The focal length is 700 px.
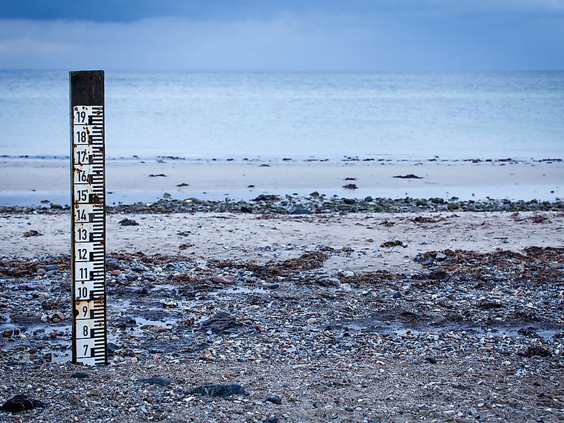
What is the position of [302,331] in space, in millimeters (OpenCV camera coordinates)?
(194, 1158, 6756)

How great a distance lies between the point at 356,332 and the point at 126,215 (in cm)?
778

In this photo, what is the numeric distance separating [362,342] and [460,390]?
1.33 m

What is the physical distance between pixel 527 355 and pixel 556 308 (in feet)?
5.35

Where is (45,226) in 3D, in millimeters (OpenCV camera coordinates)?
(-3988, 257, 11858)

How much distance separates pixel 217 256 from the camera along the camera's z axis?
1000cm

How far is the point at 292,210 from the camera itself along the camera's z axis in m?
15.1

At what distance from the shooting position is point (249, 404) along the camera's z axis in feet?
16.4

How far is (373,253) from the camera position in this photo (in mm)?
10181

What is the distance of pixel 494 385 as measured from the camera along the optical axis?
5.39m

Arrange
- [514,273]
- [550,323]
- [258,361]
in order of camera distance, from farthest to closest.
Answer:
[514,273]
[550,323]
[258,361]

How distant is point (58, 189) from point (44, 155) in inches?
434

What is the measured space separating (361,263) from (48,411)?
552 cm

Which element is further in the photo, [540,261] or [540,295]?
[540,261]

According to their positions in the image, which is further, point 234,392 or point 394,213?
point 394,213

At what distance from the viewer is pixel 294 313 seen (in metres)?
7.33

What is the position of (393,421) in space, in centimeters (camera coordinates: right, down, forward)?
(75, 142, 475)

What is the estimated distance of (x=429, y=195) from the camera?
18286mm

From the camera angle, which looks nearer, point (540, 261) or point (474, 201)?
point (540, 261)

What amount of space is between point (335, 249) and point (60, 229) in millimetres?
4616

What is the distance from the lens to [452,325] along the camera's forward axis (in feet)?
23.0

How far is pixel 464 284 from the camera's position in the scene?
27.8ft

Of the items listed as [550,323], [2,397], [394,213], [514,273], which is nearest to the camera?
[2,397]
